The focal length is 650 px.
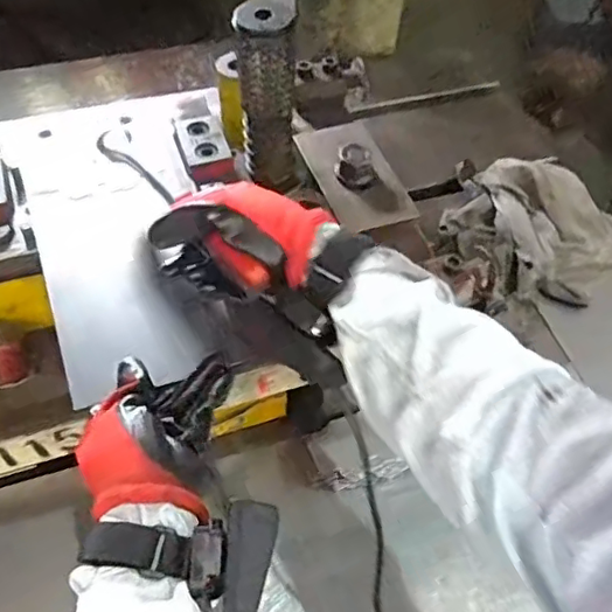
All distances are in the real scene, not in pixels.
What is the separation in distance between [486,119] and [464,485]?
80.7 cm

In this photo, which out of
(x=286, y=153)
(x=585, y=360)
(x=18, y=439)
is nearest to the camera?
(x=18, y=439)

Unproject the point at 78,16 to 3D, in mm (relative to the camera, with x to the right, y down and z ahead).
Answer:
(-620, -784, 1937)

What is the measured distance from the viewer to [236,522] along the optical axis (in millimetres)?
353

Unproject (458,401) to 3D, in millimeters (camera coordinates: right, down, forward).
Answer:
(79, 50, 328)

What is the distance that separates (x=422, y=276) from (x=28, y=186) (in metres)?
0.347

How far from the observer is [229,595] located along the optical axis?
0.323m

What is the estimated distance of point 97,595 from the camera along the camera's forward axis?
1.081 ft

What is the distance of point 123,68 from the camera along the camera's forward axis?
56.20 inches

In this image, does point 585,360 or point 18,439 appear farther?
point 585,360

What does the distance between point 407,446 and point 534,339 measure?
454mm

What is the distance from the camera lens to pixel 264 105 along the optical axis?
1.834 ft

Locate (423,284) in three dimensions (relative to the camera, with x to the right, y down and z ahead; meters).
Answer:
(0.069, -0.011, 0.379)

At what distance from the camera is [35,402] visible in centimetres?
52.5

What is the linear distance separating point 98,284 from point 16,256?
6.8 cm

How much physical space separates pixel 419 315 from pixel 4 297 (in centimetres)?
35.5

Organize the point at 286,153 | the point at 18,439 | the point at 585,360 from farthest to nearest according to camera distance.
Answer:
1. the point at 585,360
2. the point at 286,153
3. the point at 18,439

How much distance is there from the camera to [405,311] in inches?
14.14

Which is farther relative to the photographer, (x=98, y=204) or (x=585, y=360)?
(x=585, y=360)

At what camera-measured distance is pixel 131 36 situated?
1954mm

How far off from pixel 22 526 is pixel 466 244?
57.8cm

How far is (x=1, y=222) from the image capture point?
0.538 m

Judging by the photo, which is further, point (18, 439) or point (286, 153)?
point (286, 153)
